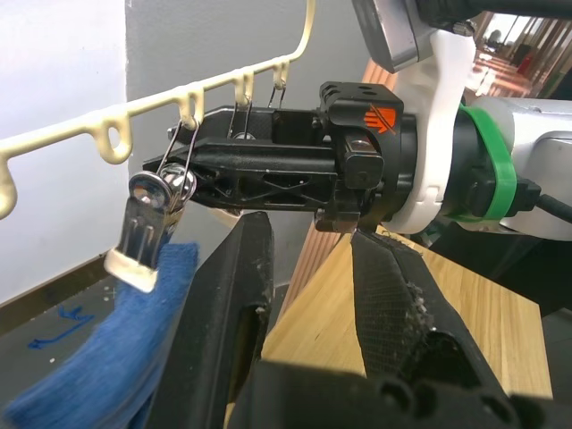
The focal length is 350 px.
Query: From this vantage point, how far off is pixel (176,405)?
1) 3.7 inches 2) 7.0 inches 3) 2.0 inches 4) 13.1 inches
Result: 3
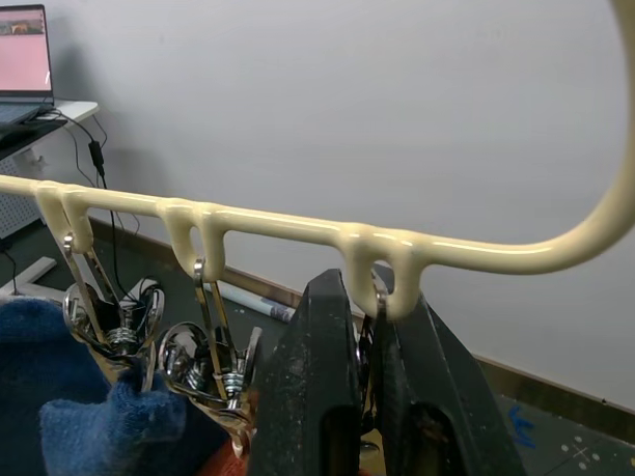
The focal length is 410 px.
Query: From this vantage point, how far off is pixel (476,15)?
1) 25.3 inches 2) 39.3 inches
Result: 1
